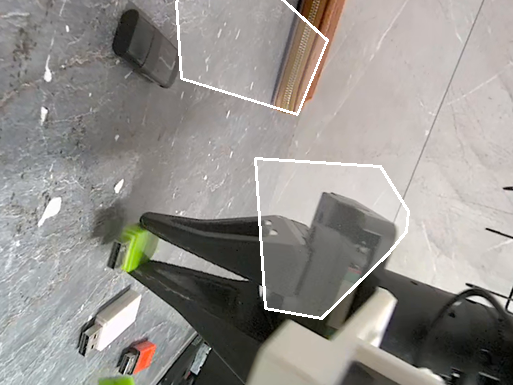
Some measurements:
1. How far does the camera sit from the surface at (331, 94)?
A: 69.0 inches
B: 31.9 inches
B
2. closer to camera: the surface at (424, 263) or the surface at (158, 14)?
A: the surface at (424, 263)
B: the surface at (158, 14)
B
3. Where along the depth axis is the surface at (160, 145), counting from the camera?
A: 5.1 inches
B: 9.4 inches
B
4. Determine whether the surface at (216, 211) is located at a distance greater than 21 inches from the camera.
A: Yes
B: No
B
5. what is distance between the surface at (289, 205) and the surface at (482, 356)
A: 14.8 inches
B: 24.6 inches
B
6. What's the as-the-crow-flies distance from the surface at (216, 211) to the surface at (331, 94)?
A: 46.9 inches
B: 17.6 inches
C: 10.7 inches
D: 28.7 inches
B
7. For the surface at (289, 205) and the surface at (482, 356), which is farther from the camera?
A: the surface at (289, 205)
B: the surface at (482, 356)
A
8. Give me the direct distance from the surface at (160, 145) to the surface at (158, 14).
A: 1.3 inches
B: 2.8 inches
B
